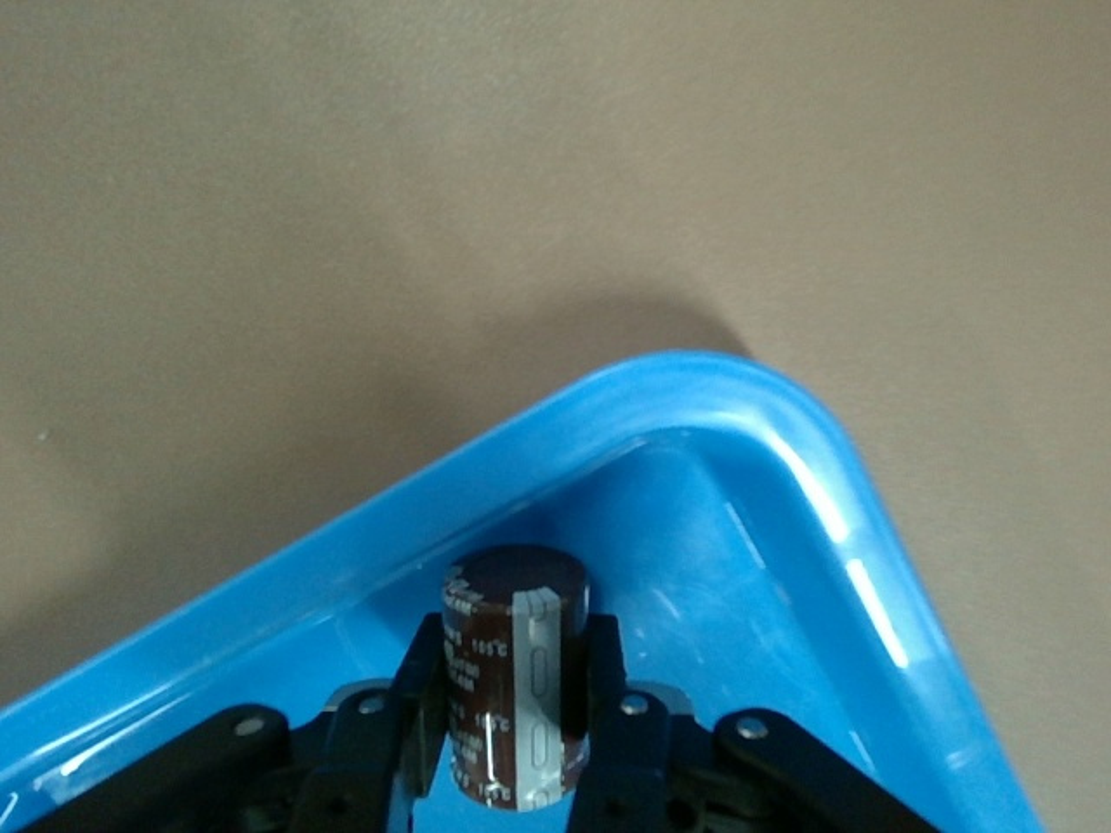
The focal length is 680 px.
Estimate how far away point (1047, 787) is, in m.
0.179
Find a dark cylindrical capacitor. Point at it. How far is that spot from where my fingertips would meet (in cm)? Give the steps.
Where the fingertips would meet: at (518, 678), depth ≈ 16.4 cm
Dark cylindrical capacitor: at (514, 599), depth ≈ 12.6 cm
Ahead = object depth − fingertip depth = 12.6 − 16.4 = -3.8 cm
Right of the fingertips ≈ 0.2 cm
Down from the fingertips ≈ -2.9 cm
Straight-line distance = √(ahead² + right² + down²) = √((-3.8)² + 0.2² + (-2.9)²) = 4.8 cm
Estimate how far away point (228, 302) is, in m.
0.147
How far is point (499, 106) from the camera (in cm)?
13.7
